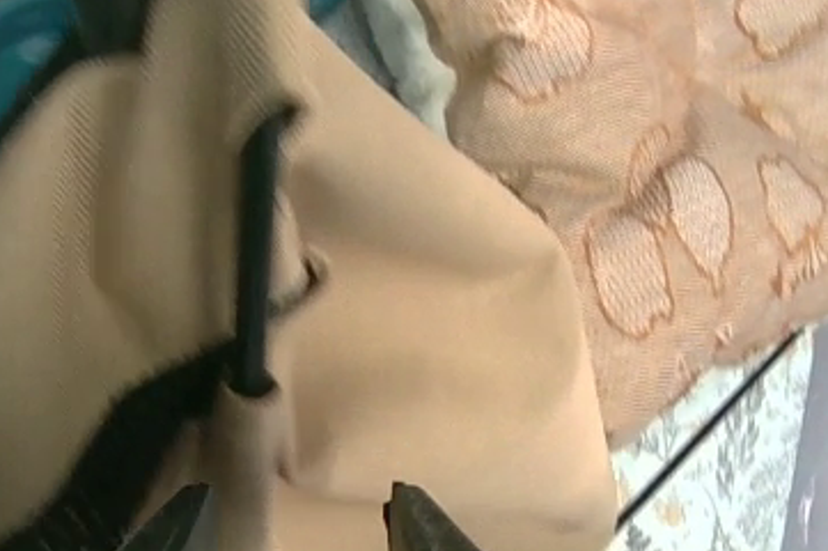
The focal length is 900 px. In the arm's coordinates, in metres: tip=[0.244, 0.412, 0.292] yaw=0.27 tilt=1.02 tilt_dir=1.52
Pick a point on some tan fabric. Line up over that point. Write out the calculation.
Tan fabric: at (659, 5)
Where the gripper would land: (273, 501)
Error right in the picture ~ 0.268 m
Error up in the picture ~ 0.221 m
Picture right, in the arm's axes = (cos(yaw), sin(yaw)) = (cos(0.27), sin(0.27)) = (0.964, 0.267)
Picture up, in the arm's axes = (-sin(yaw), cos(yaw)) = (-0.267, 0.964)
Move = error right * picture right + error up * picture up = 0.268 * (0.964, 0.267) + 0.221 * (-0.267, 0.964) = (0.199, 0.285) m
Target = tip + move = (0.244, 0.412) + (0.199, 0.285) = (0.443, 0.697) m
Distance to move = sqrt(0.199**2 + 0.285**2) = 0.348 m
Lined up to begin with (within 0.02 m)? 0.348 >= 0.02, so no
